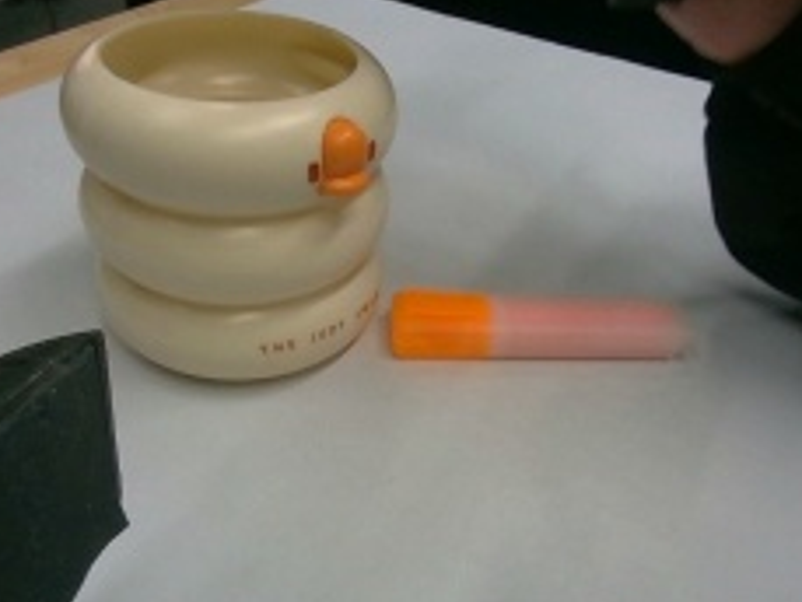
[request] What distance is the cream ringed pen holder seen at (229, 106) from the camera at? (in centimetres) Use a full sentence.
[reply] The cream ringed pen holder seen at (229, 106) is at a depth of 20.5 centimetres.
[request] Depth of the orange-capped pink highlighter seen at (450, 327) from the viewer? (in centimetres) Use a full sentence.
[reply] Relative to the camera, the orange-capped pink highlighter seen at (450, 327) sits at a depth of 27.7 centimetres.
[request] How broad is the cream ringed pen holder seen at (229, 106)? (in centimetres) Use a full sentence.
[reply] In reality, the cream ringed pen holder seen at (229, 106) is 9.6 centimetres wide.
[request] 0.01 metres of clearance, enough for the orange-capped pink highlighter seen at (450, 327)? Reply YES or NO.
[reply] NO
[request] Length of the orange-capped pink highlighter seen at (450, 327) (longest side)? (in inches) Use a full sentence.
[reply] The length of the orange-capped pink highlighter seen at (450, 327) is about 4.5 inches.
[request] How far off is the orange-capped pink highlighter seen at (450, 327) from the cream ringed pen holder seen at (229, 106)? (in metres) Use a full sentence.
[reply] distance from the cream ringed pen holder seen at (229, 106) to the orange-capped pink highlighter seen at (450, 327) is roughly 0.113 metres
